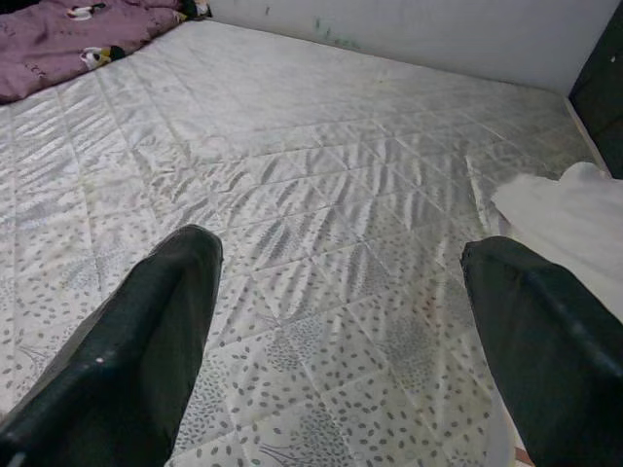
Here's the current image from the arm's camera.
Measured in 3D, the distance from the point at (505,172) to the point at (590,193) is 12.5 inches.
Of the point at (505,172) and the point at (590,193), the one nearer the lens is the point at (590,193).
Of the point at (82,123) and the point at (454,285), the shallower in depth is the point at (454,285).
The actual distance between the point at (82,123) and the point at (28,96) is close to 6.9 inches.
